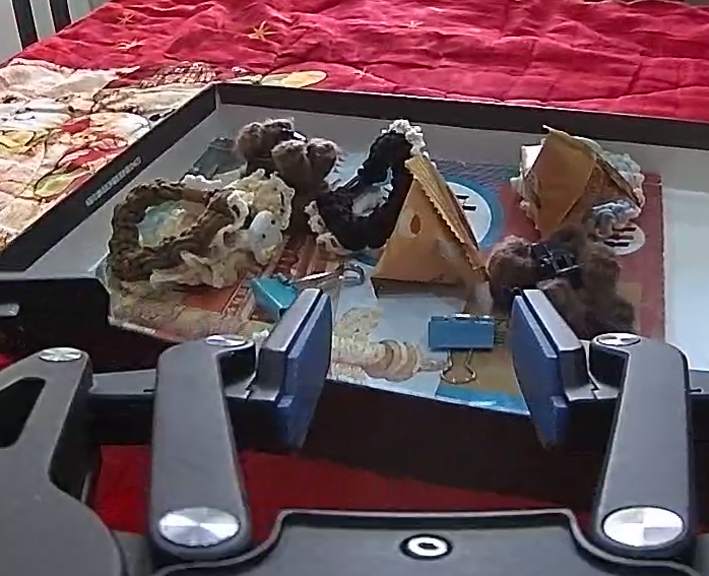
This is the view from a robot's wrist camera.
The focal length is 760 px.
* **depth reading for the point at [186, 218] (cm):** 36
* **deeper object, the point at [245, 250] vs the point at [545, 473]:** point at [245, 250]
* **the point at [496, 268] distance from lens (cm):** 30
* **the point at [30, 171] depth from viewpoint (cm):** 47
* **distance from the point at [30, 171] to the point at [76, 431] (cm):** 44
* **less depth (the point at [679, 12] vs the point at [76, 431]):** point at [76, 431]
